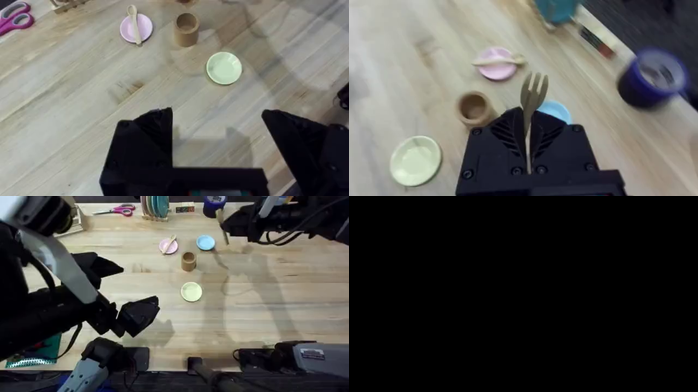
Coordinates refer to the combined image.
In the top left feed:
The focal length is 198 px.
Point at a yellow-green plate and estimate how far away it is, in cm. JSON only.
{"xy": [223, 68], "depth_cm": 45.7}
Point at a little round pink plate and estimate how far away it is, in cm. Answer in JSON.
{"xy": [142, 27], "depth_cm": 48.8}
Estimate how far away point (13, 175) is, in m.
0.416
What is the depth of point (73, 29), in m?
0.499
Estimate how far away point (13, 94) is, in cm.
46.0
